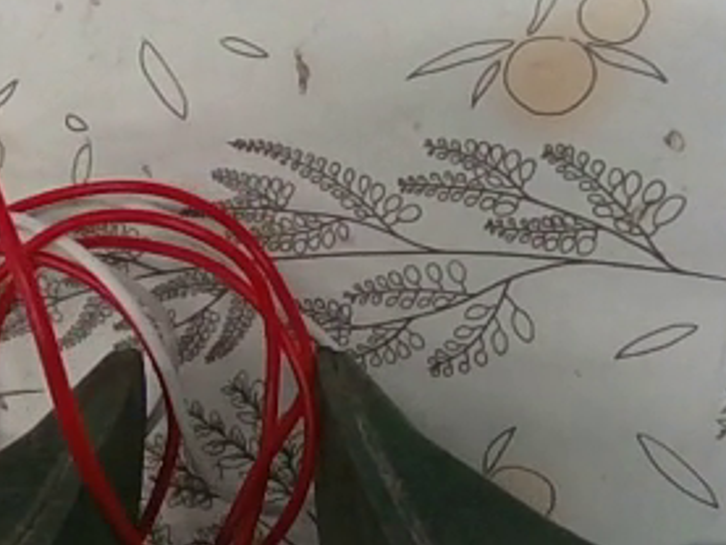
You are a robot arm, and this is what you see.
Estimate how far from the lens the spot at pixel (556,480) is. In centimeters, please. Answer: 15.2 cm
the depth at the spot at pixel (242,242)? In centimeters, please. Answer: 15.4 cm
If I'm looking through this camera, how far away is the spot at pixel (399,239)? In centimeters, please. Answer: 14.9 cm
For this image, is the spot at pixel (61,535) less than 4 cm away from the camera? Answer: no
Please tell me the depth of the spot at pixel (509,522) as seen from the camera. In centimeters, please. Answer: 8.8 cm
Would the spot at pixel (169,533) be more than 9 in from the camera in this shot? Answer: no
